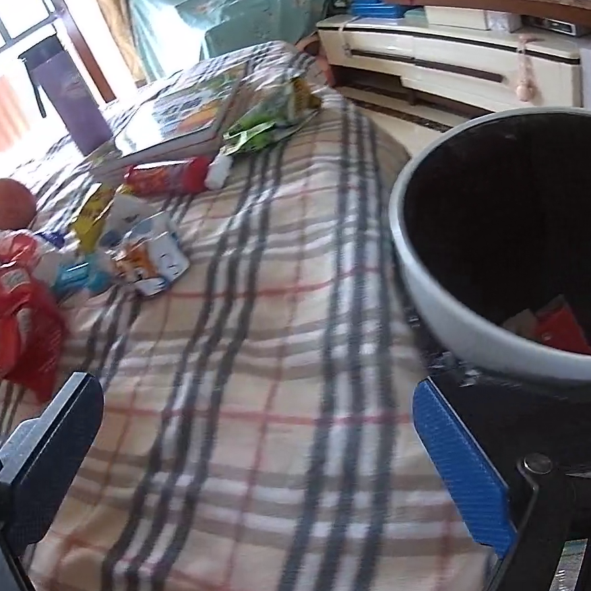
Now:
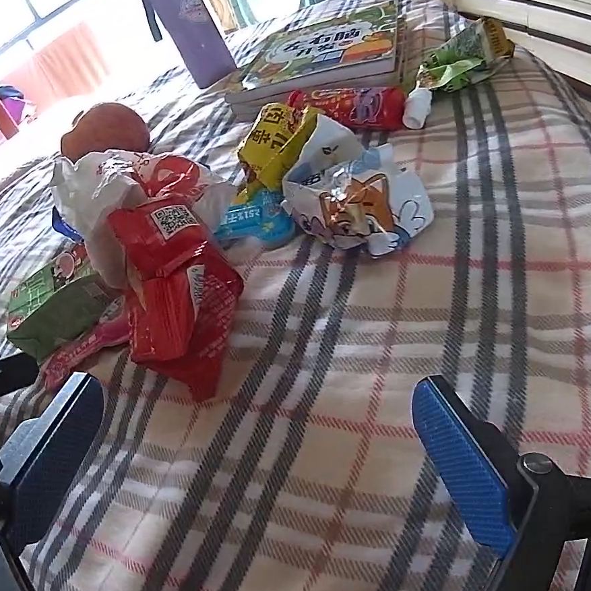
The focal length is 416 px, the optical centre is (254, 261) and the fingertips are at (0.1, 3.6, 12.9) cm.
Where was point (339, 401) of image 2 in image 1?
[117, 395]
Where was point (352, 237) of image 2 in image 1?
[130, 283]
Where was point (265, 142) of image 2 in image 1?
[88, 216]
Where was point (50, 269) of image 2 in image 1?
out of view
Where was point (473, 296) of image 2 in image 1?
[211, 319]
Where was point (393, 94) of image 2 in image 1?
[197, 162]
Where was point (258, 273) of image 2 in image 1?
[83, 313]
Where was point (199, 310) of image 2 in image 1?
[28, 339]
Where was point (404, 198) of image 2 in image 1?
[161, 253]
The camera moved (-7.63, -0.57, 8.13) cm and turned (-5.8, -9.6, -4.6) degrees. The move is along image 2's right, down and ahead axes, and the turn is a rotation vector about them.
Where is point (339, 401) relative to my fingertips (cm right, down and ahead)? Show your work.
Same point in image 1: (117, 395)
Lens distortion: too large to triangulate
Depth by eye ~ 14.8 cm
Right of the camera ~ 3.2 cm
Down from the camera ~ 5.2 cm
From the fingertips = (right, down, depth) - fingertips = (3.2, 5.2, 14.8) - (0.1, 3.6, 12.9) = (3.1, 1.6, 1.9) cm
Would the fingertips close on that exact spot? no
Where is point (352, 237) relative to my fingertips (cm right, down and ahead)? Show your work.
Same point in image 1: (130, 283)
Lens distortion: small
Corrected for the turn = (130, 283) rotated by (5.8, 9.6, 4.6) degrees = (203, 234)
Disparity in x = 203 - 352 = -149 px
Pixels from centre = 203 - 254 = -51 px
Depth = (focal length * move right - pixels from centre * move ahead) / disparity = (416 * (-7.63) - (-51) * 8.13) / (-149) = (-3174.08 - (-414.63)) / (-149) = -2759.45 / (-149) = 18.5 cm
Right of the camera = (x - centre x) * depth / focal length = (352 - 254) * 18.5 / 416 = 4.4 cm
Down from the camera = (y - centre y) * depth / focal length = (237 - 261) * 18.5 / 416 = -1.1 cm
From the fingertips = (right, down, depth) - fingertips = (4.4, -1.1, 18.5) - (0.1, 3.6, 12.9) = (4.3, -4.7, 5.6) cm
Would the fingertips close on that exact spot? no
